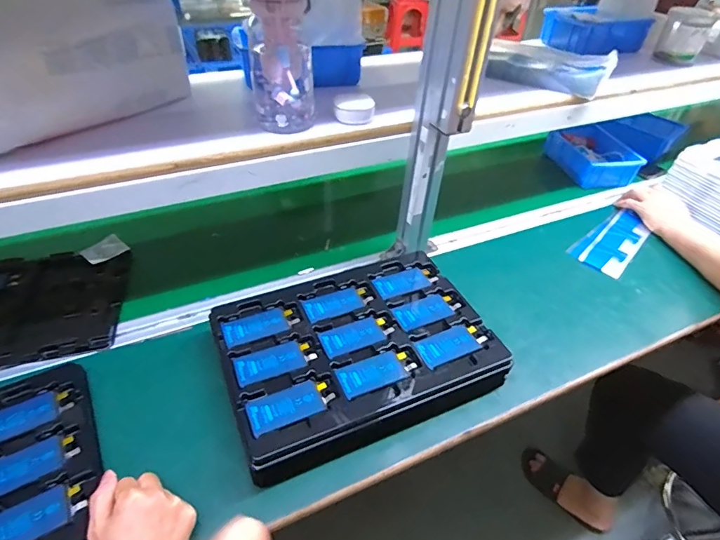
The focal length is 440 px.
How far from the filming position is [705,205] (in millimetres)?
825

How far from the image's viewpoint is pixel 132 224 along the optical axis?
0.785 m

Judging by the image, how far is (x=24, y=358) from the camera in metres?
0.558

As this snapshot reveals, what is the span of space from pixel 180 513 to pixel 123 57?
53.1cm

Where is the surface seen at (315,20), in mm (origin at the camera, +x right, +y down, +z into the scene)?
(-63, -355, 622)

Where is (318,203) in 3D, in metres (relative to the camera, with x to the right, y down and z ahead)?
(-0.095, -0.151, 0.993)

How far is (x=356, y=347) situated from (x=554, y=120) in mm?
514

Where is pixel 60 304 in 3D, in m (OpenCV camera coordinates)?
(-0.433, 0.050, 0.632)

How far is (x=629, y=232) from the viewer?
32.36 inches

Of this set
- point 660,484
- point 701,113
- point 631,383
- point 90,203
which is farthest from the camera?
point 701,113

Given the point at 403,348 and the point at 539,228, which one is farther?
the point at 539,228

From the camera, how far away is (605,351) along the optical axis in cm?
61.1

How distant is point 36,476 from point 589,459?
1.090 m

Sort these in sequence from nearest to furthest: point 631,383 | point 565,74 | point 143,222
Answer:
point 565,74
point 143,222
point 631,383

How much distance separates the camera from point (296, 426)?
18.37 inches

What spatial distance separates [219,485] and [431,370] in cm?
26.7

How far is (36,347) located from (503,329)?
63.7 cm

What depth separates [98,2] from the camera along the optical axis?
1.699 ft

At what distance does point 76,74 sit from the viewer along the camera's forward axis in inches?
20.12

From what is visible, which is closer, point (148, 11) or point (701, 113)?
point (148, 11)

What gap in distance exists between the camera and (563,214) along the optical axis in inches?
34.50

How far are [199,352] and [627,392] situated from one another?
2.966 ft

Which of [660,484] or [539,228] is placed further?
[660,484]
